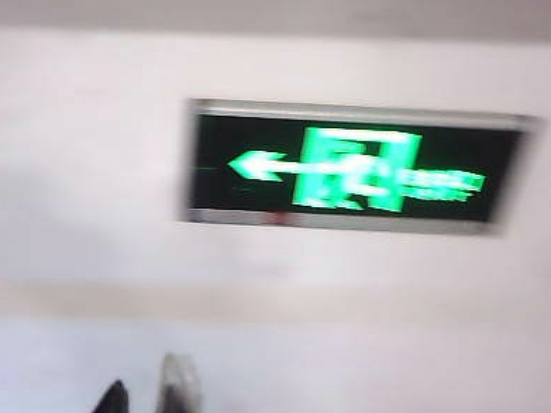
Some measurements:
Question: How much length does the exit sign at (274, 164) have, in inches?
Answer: 14.4 in

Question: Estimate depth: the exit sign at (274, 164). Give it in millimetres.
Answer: 729 mm

